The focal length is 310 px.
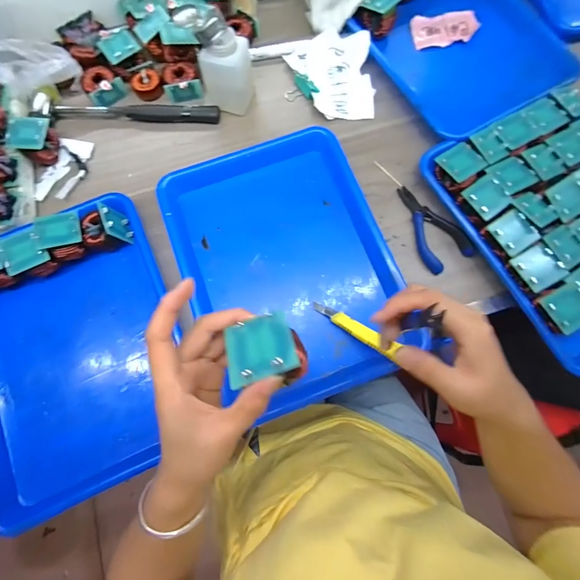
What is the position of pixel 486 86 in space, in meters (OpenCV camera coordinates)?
(0.286, -0.296, 0.457)

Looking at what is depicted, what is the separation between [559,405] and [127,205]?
83.6 cm

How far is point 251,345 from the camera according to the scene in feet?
0.679

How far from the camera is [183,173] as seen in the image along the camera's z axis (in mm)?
417

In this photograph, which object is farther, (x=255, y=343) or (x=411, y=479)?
(x=411, y=479)

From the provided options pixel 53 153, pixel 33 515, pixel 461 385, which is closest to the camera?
pixel 461 385

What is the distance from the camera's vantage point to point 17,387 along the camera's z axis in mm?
381

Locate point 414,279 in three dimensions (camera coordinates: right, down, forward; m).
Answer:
(0.165, -0.014, 0.418)

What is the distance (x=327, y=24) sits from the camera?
489 millimetres

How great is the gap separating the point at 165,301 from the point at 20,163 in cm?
41.1

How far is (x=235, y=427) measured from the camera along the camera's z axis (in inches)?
7.80

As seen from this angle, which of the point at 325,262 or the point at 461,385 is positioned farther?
the point at 325,262

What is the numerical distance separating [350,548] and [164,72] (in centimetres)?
60.9

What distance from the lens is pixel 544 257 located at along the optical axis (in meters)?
0.367

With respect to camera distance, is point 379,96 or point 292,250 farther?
point 379,96

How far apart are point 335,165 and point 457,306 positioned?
0.929ft

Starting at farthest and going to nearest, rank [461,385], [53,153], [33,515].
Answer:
[53,153] → [33,515] → [461,385]

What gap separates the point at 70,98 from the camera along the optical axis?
47.9 cm

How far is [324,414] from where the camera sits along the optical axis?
0.475 metres

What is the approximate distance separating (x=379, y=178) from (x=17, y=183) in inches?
19.27

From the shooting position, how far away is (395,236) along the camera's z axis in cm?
42.5

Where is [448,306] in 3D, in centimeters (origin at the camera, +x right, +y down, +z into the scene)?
(10.4, 1.1, 20.7)

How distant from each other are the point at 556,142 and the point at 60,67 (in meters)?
0.675
